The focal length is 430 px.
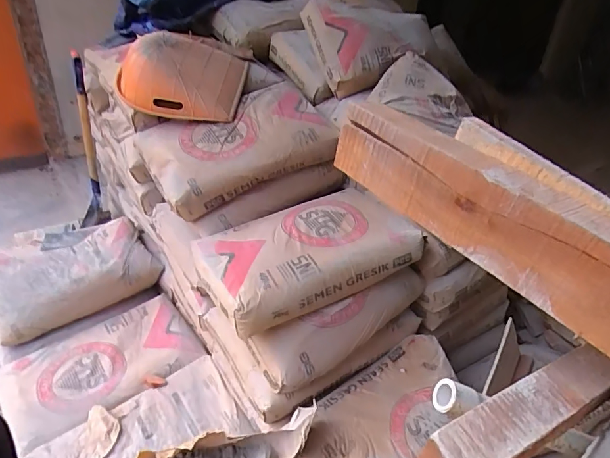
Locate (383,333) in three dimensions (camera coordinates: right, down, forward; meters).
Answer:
(0.248, 0.326, 1.322)

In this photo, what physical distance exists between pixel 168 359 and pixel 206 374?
0.164m

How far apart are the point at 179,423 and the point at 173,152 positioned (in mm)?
838

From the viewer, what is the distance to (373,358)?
1.300 m

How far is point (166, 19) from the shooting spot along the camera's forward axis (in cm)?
166.6

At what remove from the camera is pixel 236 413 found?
132.8cm

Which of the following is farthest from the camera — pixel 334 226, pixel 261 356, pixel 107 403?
pixel 107 403

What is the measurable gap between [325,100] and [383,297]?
0.861 m

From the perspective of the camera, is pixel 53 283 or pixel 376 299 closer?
pixel 376 299

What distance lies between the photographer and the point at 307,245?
1.183 metres

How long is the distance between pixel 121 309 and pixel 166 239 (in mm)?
415

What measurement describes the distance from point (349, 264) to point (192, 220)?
0.539m

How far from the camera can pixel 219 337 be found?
1.342m

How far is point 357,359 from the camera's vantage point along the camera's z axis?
122.3 cm

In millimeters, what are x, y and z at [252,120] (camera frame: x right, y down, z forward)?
(-174, -361, 1438)

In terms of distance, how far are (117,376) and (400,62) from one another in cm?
150.5

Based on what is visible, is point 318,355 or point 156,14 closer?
point 318,355

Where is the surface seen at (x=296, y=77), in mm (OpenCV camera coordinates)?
(-34, -634, 1800)

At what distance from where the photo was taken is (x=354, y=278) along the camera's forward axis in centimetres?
115.8

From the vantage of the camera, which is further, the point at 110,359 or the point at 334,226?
the point at 110,359

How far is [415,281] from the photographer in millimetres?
1378

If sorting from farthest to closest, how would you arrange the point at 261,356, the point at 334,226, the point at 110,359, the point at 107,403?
the point at 110,359
the point at 107,403
the point at 334,226
the point at 261,356

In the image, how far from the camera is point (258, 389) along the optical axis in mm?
1184
